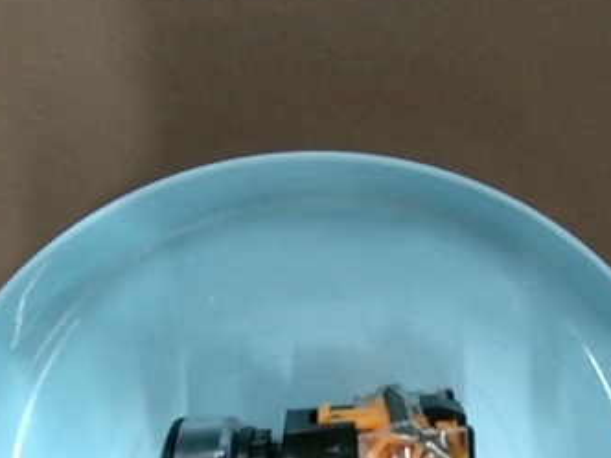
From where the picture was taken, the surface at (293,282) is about 17.2 cm away.
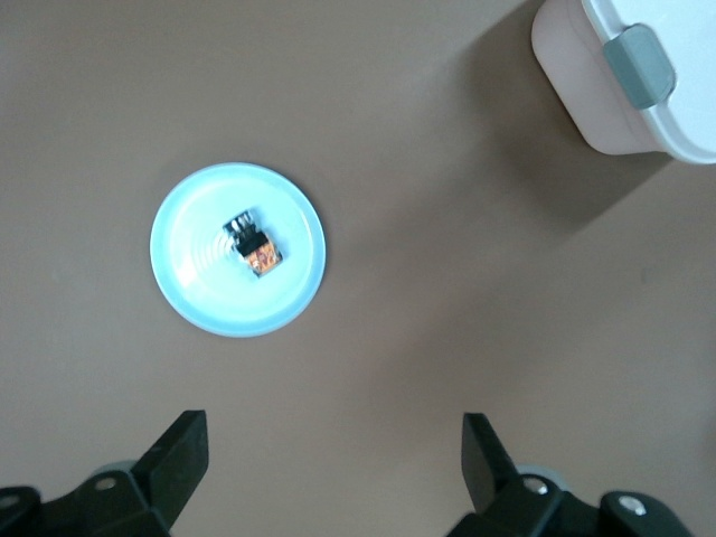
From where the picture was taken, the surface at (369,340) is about 51.7 cm away.
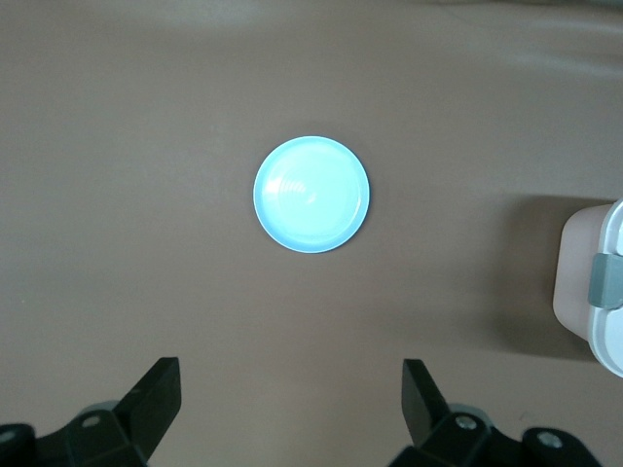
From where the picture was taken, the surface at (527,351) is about 60.8 cm away.
